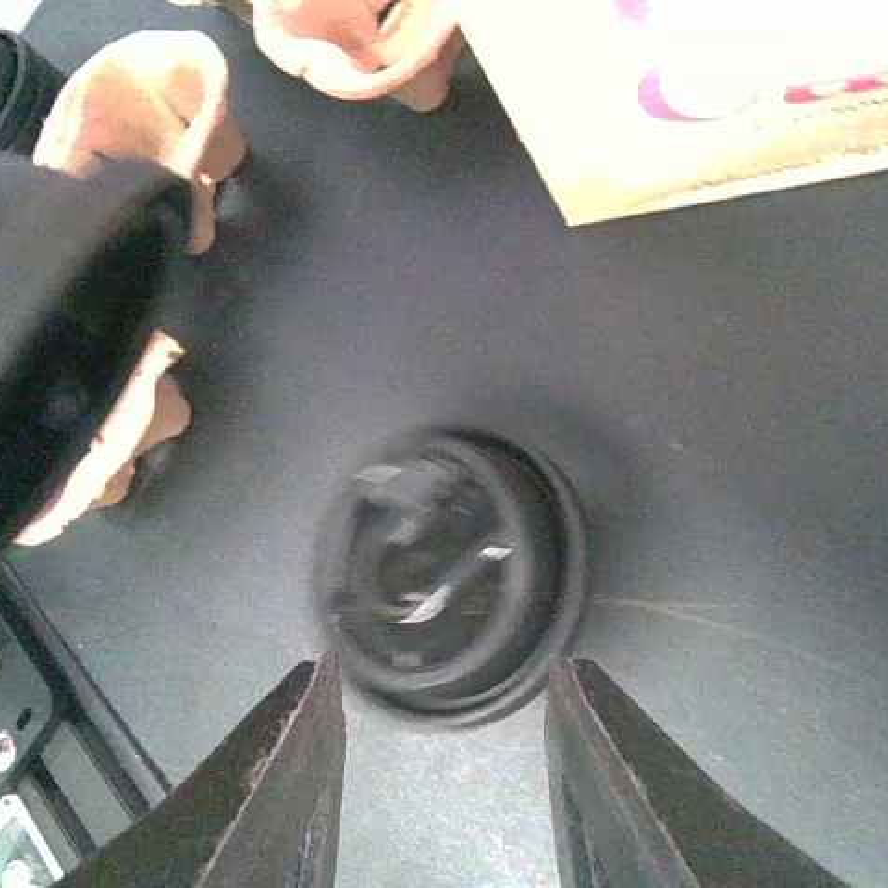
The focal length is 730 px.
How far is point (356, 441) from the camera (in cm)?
28.1
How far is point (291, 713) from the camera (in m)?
0.07
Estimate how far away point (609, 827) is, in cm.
6.8
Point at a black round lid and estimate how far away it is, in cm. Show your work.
Location: (450, 559)
Opposite edges: (414, 715), (488, 436)
Apparent size = sqrt((488 - 414)**2 + (715 - 436)**2) = 289 px
True size ~ 9.0 cm
Distance from the camera = focal length * true size / apparent size = 730 * 9.0 / 289 = 22.7 cm
